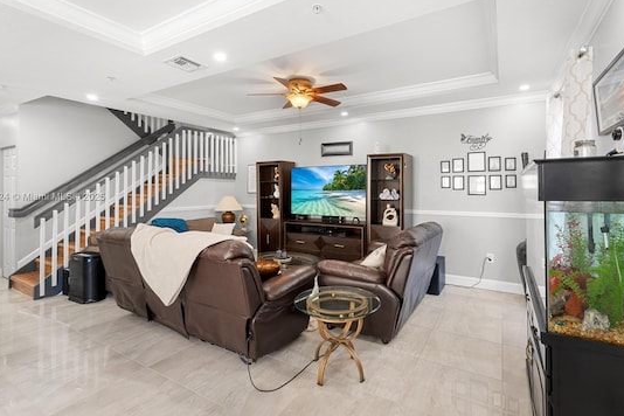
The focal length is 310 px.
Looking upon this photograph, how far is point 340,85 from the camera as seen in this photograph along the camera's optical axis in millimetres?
3274

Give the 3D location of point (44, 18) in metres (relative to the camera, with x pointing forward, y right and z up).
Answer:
(2.33, -1.94, 1.39)

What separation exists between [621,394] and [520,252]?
87.6 inches

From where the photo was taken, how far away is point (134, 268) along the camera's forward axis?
312 centimetres

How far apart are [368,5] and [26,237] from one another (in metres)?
5.69

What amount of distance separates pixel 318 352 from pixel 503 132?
12.0 ft

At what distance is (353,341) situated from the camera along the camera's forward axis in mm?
2829

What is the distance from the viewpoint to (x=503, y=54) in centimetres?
270

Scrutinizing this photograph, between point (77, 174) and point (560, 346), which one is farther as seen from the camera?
point (77, 174)

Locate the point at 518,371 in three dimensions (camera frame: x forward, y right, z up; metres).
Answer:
(2.30, 1.57, -1.23)

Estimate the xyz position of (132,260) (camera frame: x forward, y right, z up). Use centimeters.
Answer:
(308, -170, -49)

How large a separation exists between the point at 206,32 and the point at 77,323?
317 centimetres

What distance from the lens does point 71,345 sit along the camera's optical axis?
2.92 m

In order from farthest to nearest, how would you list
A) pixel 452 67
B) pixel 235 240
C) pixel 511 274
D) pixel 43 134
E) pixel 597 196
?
pixel 43 134 → pixel 511 274 → pixel 452 67 → pixel 235 240 → pixel 597 196

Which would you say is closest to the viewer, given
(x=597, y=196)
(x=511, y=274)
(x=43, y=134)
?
(x=597, y=196)

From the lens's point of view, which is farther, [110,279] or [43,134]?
[43,134]

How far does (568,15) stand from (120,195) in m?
6.00

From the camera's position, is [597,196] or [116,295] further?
[116,295]

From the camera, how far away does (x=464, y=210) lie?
4.34m

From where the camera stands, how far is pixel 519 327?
3007 mm

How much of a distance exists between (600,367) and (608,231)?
546 millimetres

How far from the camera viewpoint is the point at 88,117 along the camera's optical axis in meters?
5.52

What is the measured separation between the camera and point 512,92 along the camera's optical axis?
377cm
